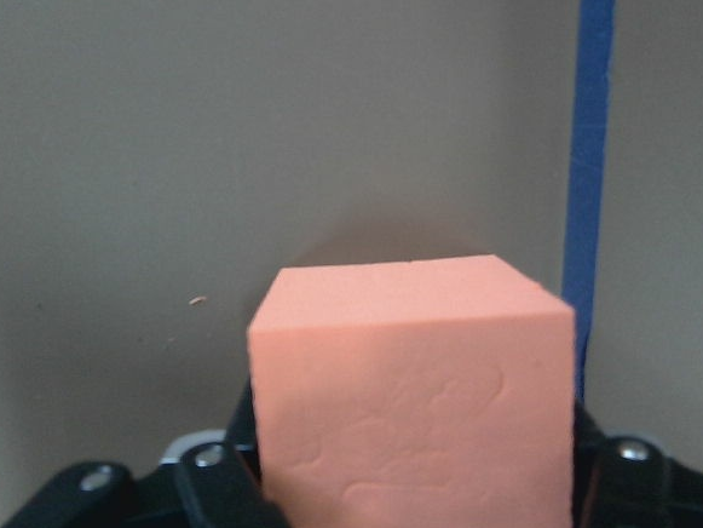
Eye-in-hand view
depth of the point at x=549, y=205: 16.1 centimeters
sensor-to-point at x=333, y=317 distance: 10.9 centimeters
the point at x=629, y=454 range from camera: 10.4 centimeters
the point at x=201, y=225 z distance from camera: 16.0 centimeters
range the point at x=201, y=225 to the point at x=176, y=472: 7.3 centimeters
